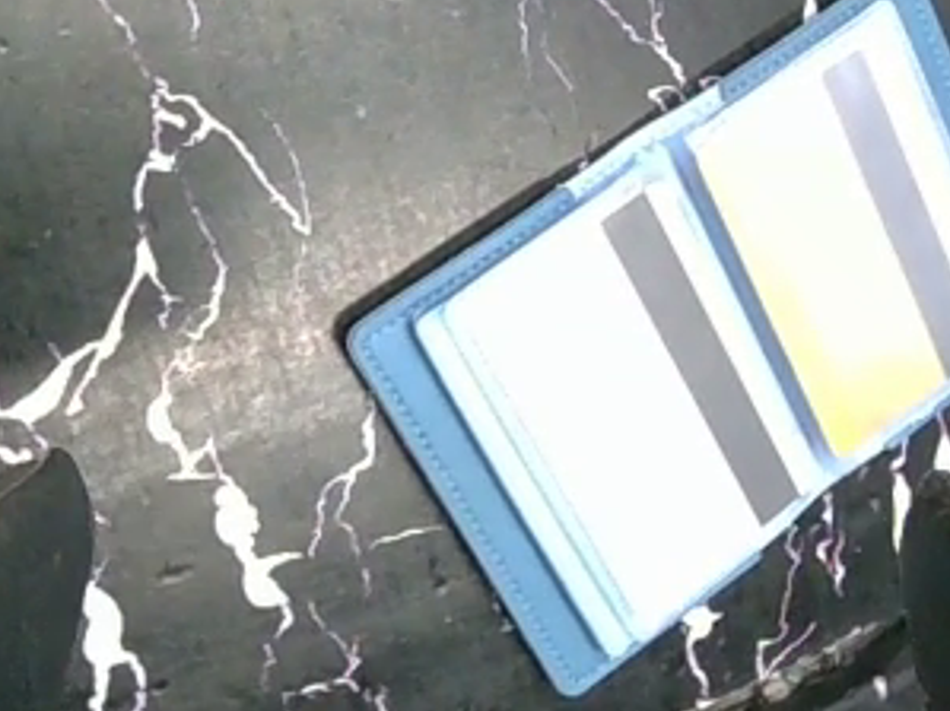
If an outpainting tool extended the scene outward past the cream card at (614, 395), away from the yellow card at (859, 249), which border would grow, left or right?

Left

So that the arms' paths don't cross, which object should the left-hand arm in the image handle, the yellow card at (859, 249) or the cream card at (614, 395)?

The cream card

